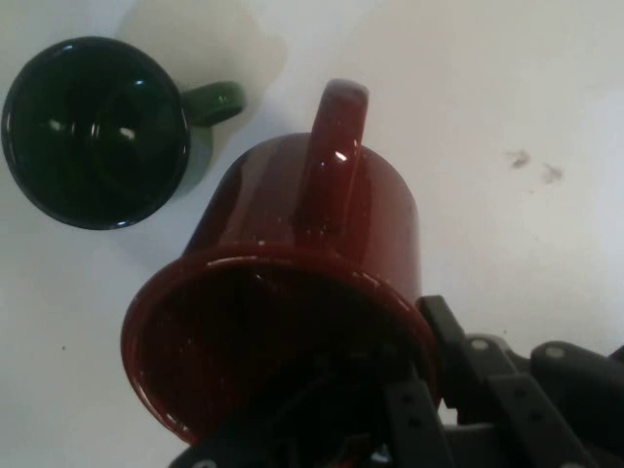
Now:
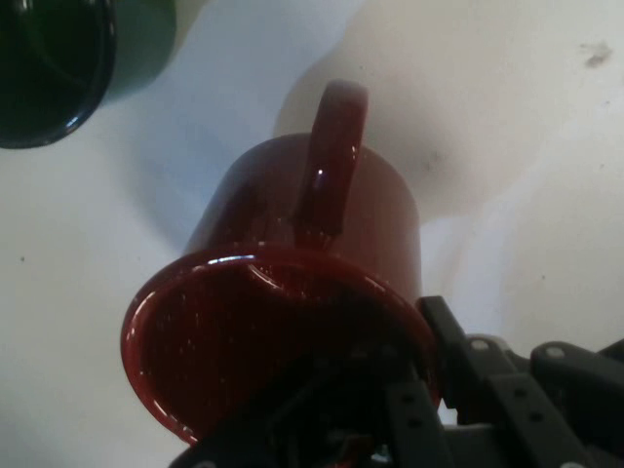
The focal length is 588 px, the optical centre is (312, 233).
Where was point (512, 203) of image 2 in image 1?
[473, 271]
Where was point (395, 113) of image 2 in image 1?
hidden
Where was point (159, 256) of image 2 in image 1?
hidden
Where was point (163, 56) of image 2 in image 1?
[201, 171]
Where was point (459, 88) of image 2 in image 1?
[424, 185]
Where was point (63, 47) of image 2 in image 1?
[122, 167]
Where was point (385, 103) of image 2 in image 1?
hidden
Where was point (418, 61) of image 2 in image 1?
[393, 168]
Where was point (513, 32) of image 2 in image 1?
[458, 145]
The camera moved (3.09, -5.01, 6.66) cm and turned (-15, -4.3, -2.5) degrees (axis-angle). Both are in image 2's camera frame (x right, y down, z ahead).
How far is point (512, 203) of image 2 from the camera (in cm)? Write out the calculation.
Match in image 1: (473, 271)
Lens distortion: small
Corrected for the turn = (473, 271) rotated by (15, 4.3, 2.5) degrees = (526, 123)
Disparity in y = 123 − 203 = -80 px
Pixels from centre = 123 − 233 = -110 px
Depth = (focal length × move down − pixels from centre × move ahead) / disparity = (588 × (-5.01) − (-110) × 6.66) / (-80) = (-2945.88 − (-732.6)) / (-80) = -2213.28 / (-80) = 27.7 cm
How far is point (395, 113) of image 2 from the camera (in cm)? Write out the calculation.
Match in image 1: hidden, so can't triangulate
Depth ≈ 26.6 cm
